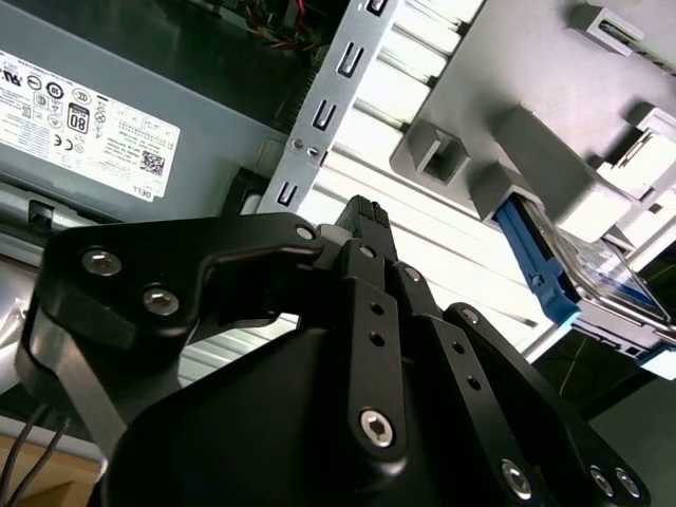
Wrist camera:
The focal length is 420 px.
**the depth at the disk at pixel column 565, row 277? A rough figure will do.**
Roughly 24 centimetres.

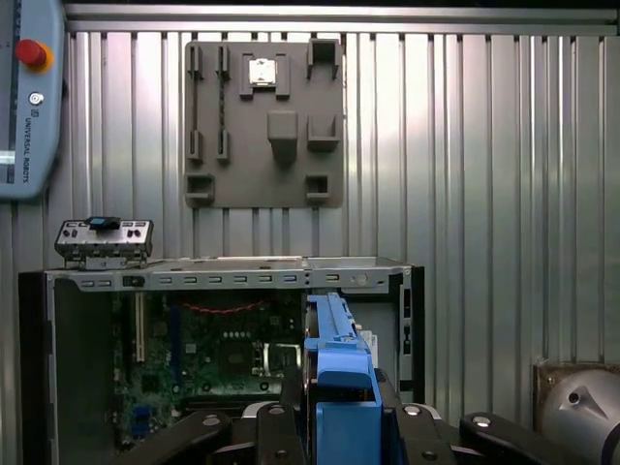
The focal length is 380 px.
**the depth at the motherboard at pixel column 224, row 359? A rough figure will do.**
Roughly 49 centimetres.

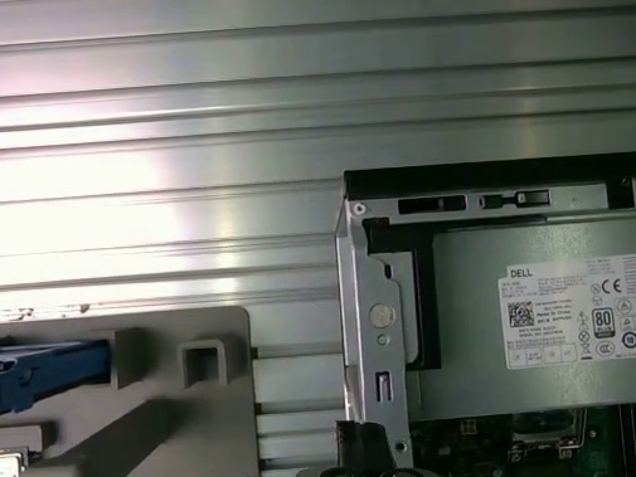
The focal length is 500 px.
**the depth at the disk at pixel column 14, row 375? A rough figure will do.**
Roughly 22 centimetres.

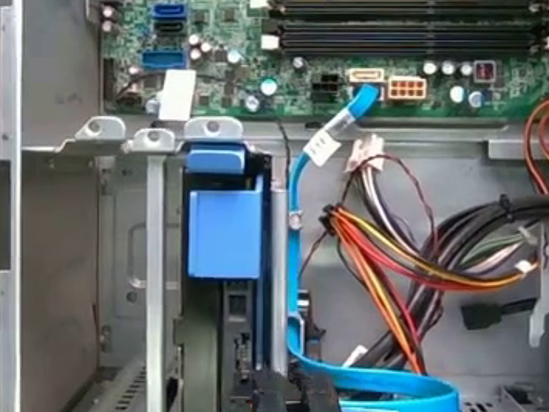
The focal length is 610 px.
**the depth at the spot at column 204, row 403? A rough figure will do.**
Roughly 19 centimetres.

